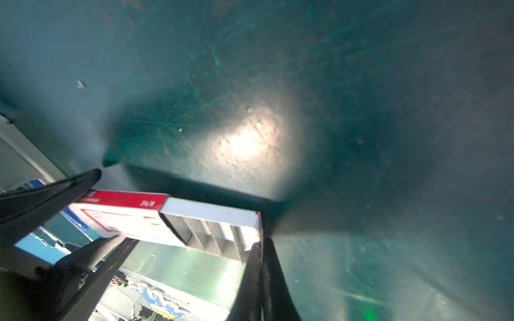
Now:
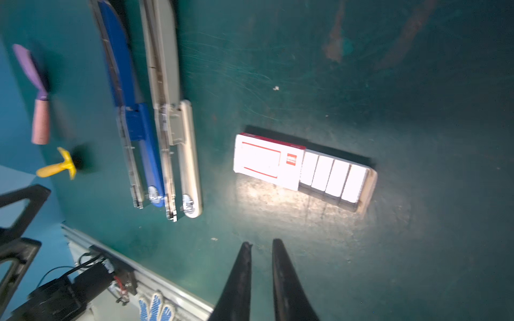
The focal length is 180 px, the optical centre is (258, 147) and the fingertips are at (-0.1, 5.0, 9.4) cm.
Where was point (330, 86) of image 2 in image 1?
[157, 73]
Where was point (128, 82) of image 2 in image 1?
out of view
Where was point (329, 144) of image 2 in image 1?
[206, 175]
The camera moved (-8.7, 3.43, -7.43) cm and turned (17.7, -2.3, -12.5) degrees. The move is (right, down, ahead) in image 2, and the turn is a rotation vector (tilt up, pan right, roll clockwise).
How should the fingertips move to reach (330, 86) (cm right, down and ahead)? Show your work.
Same point in image 1: (157, 73)
Lens distortion: small
With the camera's turn undone = (157, 73) rotated by (-17.7, 2.3, 12.5) degrees = (185, 116)
Disparity in x = 185 - 330 = -145 px
Pixels from centre = 185 - 258 = -73 px
Depth = (focal length * move right - pixels from centre * move ahead) / disparity = (180 * (-8.7) - (-73) * (-7.43)) / (-145) = (-1566 - 542.39) / (-145) = -2108.39 / (-145) = 14.5 cm
Right of the camera: about 5.8 cm
Down from the camera: about -4.5 cm
From the fingertips = (right, down, depth) - fingertips = (5.8, -4.5, 14.5) - (-0.1, 5.0, 9.4) = (5.9, -9.5, 5.1) cm
Is that point where the fingertips would close? no
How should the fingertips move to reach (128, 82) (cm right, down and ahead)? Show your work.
Same point in image 1: out of view, so can't triangulate
Depth by eye: about 23.4 cm
Right of the camera: about -17.0 cm
Down from the camera: about -7.8 cm
From the fingertips = (right, down, depth) - fingertips = (-17.0, -7.8, 23.4) - (-0.1, 5.0, 9.4) = (-16.9, -12.8, 14.0) cm
Is that point where the fingertips would close? no
